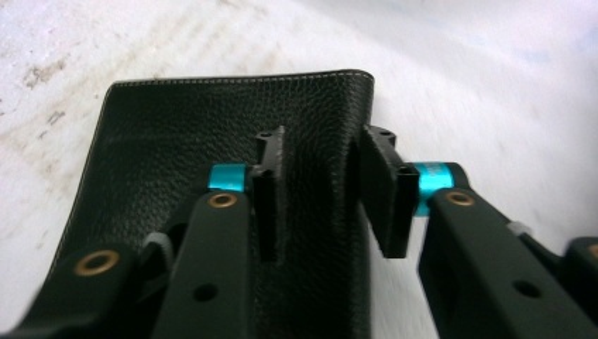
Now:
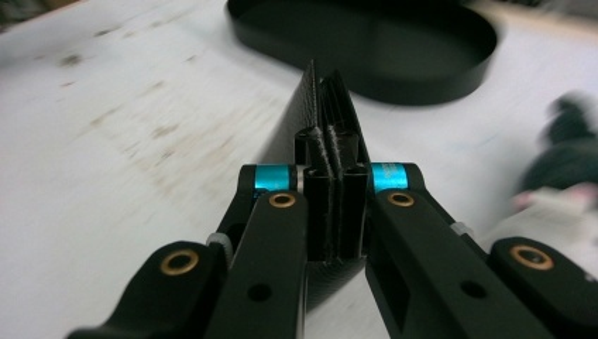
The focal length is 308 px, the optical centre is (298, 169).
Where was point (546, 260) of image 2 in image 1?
on the gripper
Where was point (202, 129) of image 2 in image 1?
[109, 61]
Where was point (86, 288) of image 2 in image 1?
out of view
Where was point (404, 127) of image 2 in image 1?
[449, 23]
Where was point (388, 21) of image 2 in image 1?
out of view
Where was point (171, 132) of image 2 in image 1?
[57, 71]
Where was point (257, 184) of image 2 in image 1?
on the gripper
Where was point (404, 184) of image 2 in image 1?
on the gripper
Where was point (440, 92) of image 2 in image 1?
out of view
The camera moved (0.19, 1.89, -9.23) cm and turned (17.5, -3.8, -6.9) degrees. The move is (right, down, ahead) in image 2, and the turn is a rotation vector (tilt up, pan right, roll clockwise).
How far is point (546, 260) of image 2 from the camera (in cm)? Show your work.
Same point in image 1: it moves with the camera, so can't triangulate
Estimated depth ≈ 5.9 cm
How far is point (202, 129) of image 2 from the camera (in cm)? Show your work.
Same point in image 1: (109, 61)
Lens distortion: small
Corrected for the turn = (109, 61) rotated by (-17.5, 3.8, 6.9) degrees = (154, 143)
Disparity in x = 154 − 202 = -48 px
Pixels from centre = 154 − 298 = -144 px
Depth = (focal length × move right − pixels from centre × move ahead) / disparity = (308 × 0.19 − (-144) × (-9.23)) / (-48) = (58.52 − 1329.12) / (-48) = -1270.6 / (-48) = 26.5 cm
